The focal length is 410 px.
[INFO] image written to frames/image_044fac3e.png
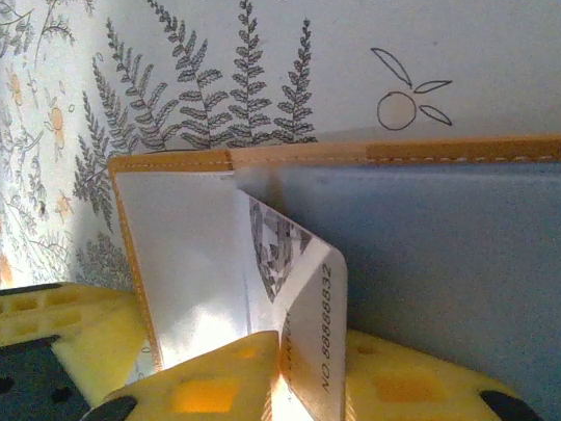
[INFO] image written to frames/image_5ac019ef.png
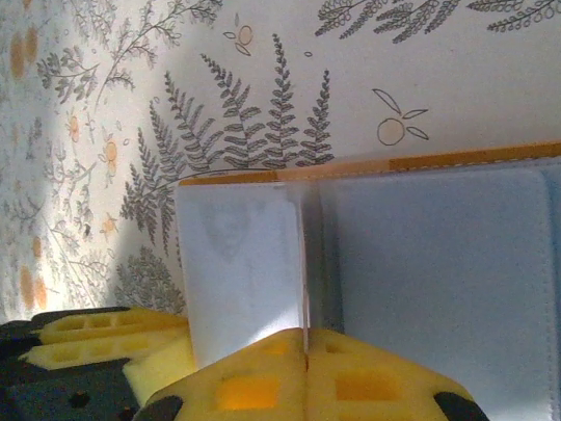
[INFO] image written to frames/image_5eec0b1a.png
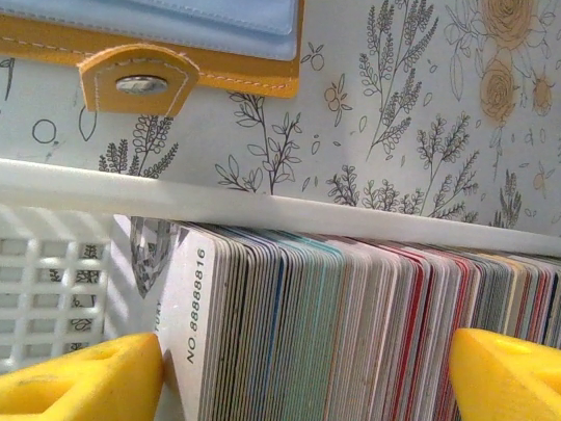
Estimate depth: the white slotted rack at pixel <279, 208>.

4.0 inches.

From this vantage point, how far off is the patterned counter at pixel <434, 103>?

6.9 inches.

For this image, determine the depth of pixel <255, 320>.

3.4 inches.

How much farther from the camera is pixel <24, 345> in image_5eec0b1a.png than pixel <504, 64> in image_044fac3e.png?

2.1 inches.

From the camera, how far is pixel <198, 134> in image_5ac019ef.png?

7.0 inches.

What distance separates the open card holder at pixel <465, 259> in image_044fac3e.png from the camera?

2.8 inches.

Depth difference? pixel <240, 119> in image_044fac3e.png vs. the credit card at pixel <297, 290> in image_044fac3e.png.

1.2 inches.

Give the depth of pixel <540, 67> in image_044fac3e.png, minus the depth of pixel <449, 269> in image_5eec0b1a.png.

-2.0 inches.

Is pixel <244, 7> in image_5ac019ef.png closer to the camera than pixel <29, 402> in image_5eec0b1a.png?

No.

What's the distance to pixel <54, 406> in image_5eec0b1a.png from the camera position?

2.5 inches.

